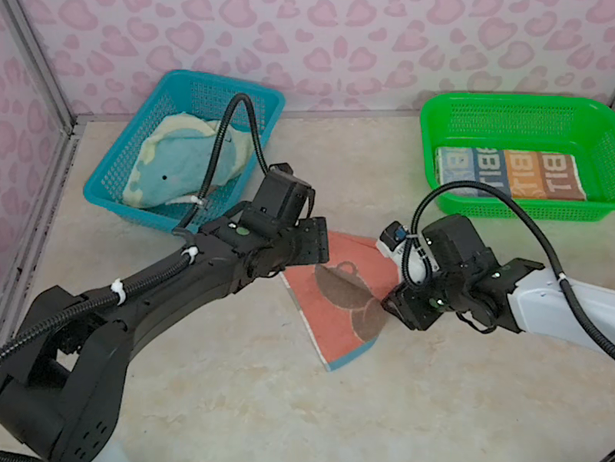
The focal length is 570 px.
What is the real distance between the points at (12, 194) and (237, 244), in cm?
65.6
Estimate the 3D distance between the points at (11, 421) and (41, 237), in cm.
65.7
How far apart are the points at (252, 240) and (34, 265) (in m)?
0.58
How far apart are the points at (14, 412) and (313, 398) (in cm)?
48.9
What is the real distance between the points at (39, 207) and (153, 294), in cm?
73.6
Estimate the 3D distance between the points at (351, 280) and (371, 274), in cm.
3.5
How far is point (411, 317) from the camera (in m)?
0.81
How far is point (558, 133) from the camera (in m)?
1.17
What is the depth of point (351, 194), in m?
1.10
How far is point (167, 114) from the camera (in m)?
1.15
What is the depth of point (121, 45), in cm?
112.6
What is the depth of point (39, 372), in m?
0.46
